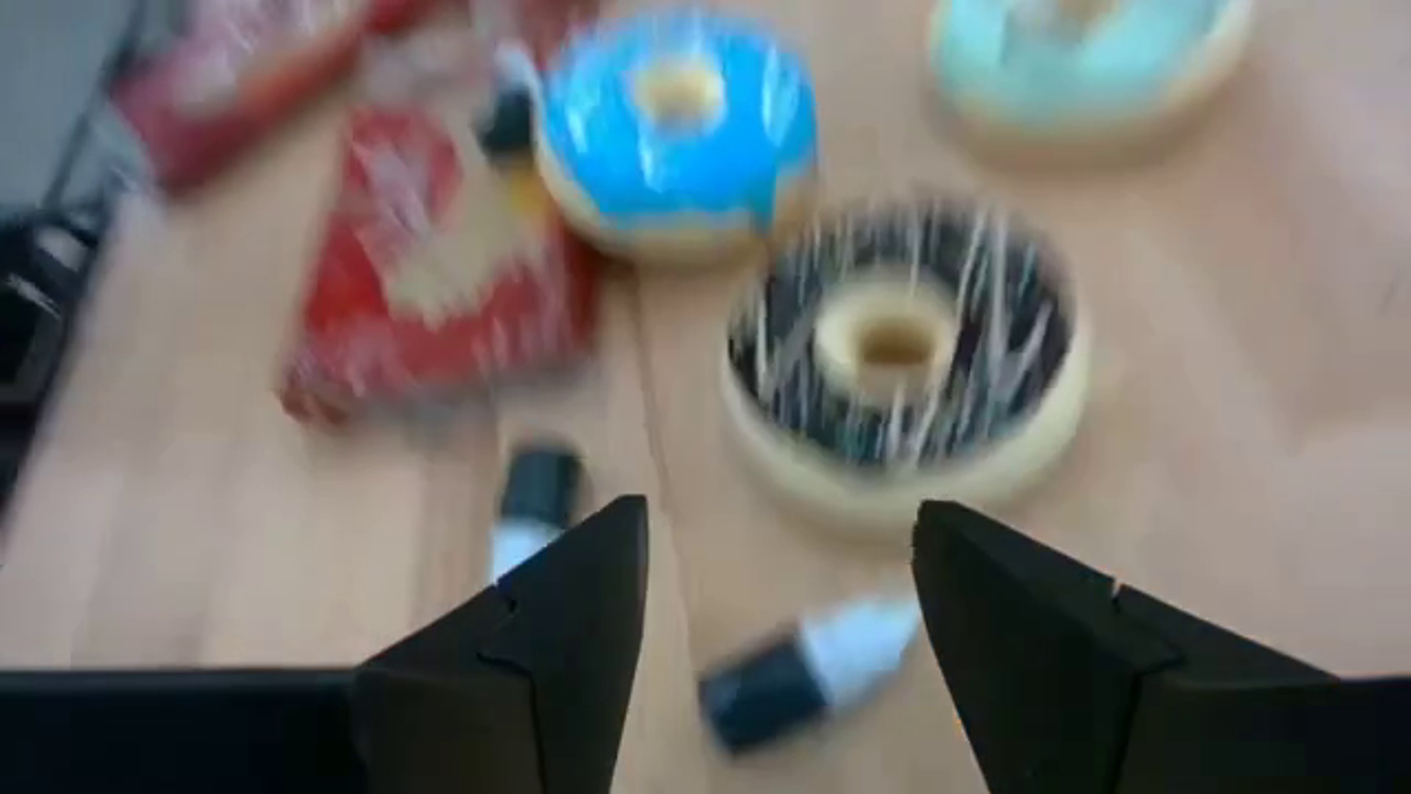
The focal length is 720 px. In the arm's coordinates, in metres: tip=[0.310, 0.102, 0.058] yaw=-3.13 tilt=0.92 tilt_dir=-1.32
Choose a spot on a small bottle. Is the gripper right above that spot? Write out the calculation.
Small bottle: at (810, 673)
Going straight down, the gripper lands at: (834, 607)
Offset right in the picture ~ -0.006 m
Offset up in the picture ~ -0.014 m
Picture right, in the arm's axes = (cos(yaw), sin(yaw)) = (cos(-3.13), sin(-3.13)) = (-1.000, -0.012)
Picture up, in the arm's axes = (-sin(yaw), cos(yaw)) = (0.012, -1.000)
Move = offset right * picture right + offset up * picture up = -0.006 * (-1.000, -0.012) + (-0.014) * (0.012, -1.000) = (0.006, 0.014) m
Goal = tip + move = (0.310, 0.102) + (0.006, 0.014) = (0.316, 0.116) m
Length of the move = sqrt(0.006**2 + 0.014**2) = 0.015 m
Lined up (within 0.02 m)? 0.015 < 0.02, so yes
